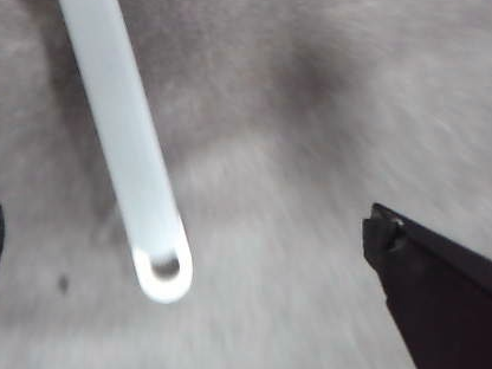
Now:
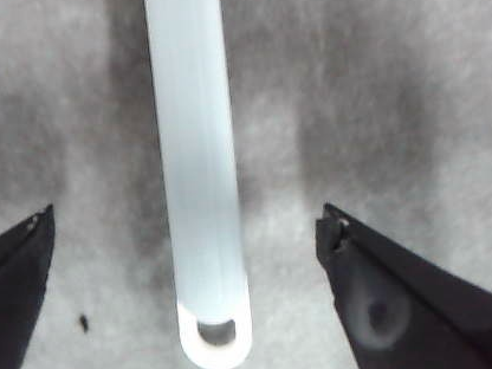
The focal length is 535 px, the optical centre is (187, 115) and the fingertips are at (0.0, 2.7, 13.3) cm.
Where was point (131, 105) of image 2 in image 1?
[72, 108]
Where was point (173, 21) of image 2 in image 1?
[90, 36]
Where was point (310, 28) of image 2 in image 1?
[195, 27]
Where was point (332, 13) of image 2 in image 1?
[210, 13]
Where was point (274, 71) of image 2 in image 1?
[176, 63]
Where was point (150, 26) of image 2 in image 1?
[74, 43]
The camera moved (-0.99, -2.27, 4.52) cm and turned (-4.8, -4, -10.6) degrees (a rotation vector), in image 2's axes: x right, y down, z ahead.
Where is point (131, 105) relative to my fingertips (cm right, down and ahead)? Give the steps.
In image 1: (72, 108)
Lens distortion: small
Corrected for the turn = (72, 108) rotated by (4.8, 4, 10.6) degrees = (117, 46)
Shift in y = 46 - 105 = -59 px
Pixels from centre = 46 - 115 = -69 px
Depth = (focal length * move down - pixels from centre * move ahead) / shift = (535 * (-2.27) - (-69) * 4.52) / (-59) = (-1214.45 - (-311.88)) / (-59) = -902.57 / (-59) = 15.3 cm
Right of the camera = (x - centre x) * depth / focal length = (131 - 187) * 15.3 / 535 = -1.6 cm
Down from the camera = (y - centre y) * depth / focal length = (105 - 115) * 15.3 / 535 = -0.3 cm
From the fingertips = (right, down, depth) - fingertips = (-1.6, -0.3, 15.3) - (0.0, 2.7, 13.3) = (-1.6, -3.0, 2.0) cm
Between the fingers? no
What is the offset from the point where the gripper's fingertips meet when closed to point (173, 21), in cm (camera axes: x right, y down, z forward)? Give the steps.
In image 1: (90, 36)
Lens distortion: small
Corrected for the turn = (90, 36) rotated by (4.8, 4, 10.6) degrees = (147, -23)
Shift in y = -23 - 21 = -44 px
Pixels from centre = -23 - 115 = -138 px
Depth = (focal length * move down - pixels from centre * move ahead) / shift = (535 * (-2.27) - (-138) * 4.52) / (-44) = (-1214.45 - (-623.76)) / (-44) = -590.69 / (-44) = 13.4 cm
Right of the camera = (x - centre x) * depth / focal length = (173 - 187) * 13.4 / 535 = -0.4 cm
Down from the camera = (y - centre y) * depth / focal length = (21 - 115) * 13.4 / 535 = -2.4 cm
From the fingertips = (right, down, depth) - fingertips = (-0.4, -2.4, 13.4) - (0.0, 2.7, 13.3) = (-0.4, -5.1, 0.1) cm
Between the fingers? no
